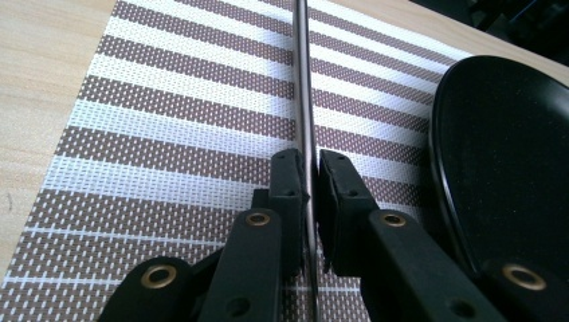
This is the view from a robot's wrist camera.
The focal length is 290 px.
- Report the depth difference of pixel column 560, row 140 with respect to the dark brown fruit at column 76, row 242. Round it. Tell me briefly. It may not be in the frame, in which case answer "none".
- none
- Distance of the thin metal utensil at column 305, row 101 relative to pixel column 469, row 148? Round it. Answer in a sentence. It may not be in the frame, in which case answer "none".
- The actual distance between pixel column 469, row 148 and the thin metal utensil at column 305, row 101 is close to 0.10 meters.
